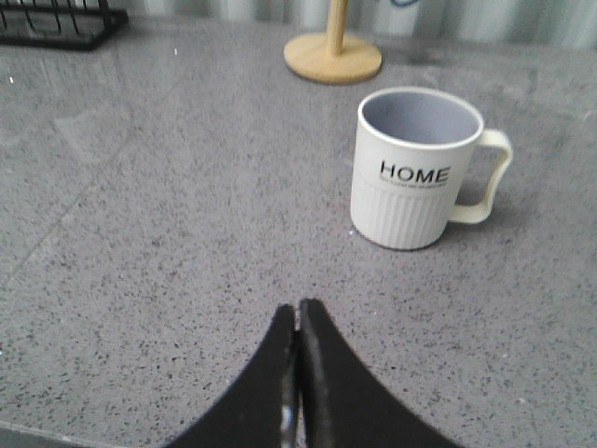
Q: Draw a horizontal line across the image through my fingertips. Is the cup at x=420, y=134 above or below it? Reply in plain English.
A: The cup at x=420, y=134 appears above the fingertips in the image.
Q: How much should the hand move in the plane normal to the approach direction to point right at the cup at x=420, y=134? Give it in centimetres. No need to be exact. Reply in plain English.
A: Shift 9 cm right and 0 cm up.
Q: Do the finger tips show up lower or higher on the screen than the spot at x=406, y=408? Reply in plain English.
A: The finger tips are higher in the picture.
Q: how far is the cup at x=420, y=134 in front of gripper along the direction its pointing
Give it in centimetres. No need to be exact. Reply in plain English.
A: 26 cm more.
